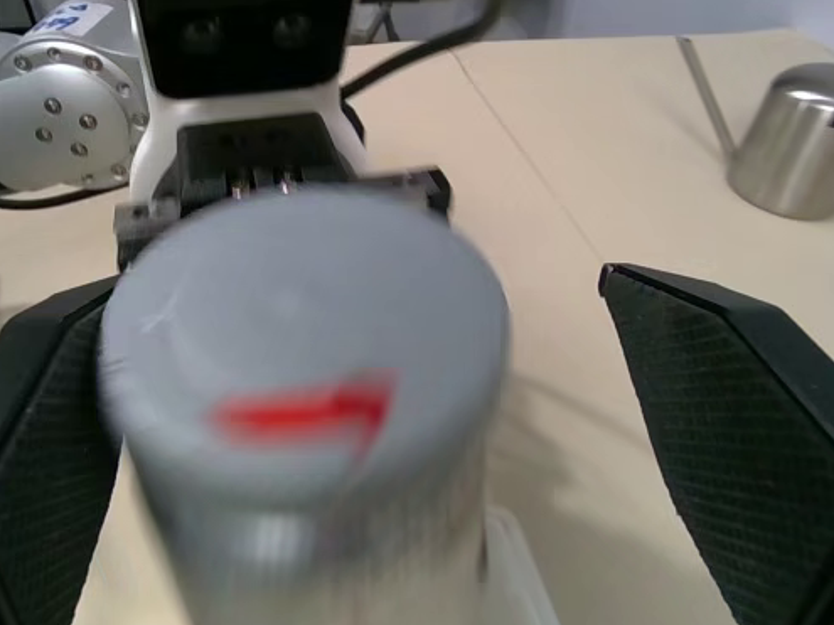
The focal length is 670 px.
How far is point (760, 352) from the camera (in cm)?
6.9
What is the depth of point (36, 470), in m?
0.063
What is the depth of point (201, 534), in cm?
6.7
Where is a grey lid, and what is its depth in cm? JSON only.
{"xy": [277, 300], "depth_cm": 7.5}
